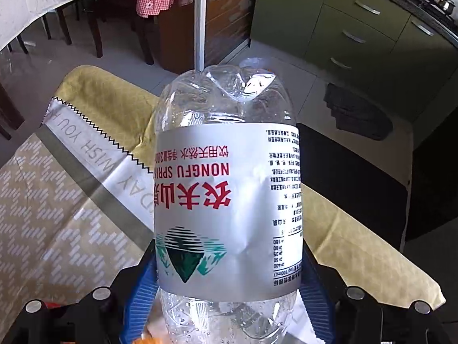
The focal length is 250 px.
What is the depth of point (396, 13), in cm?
80.0
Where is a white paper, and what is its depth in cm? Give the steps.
Location: (227, 196)
Edges: (226, 123), (229, 301)
Span in pixels = sqrt((229 - 226)^2 + (301 - 123)^2) = 178 px
True span: about 6.0 cm
Distance = focal length * true span / span in pixels = 250 * 6.0 / 178 = 8.4 cm
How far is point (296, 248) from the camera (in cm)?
8.8
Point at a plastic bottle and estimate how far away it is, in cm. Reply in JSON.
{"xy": [227, 339], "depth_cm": 8.8}
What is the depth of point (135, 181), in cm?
26.8
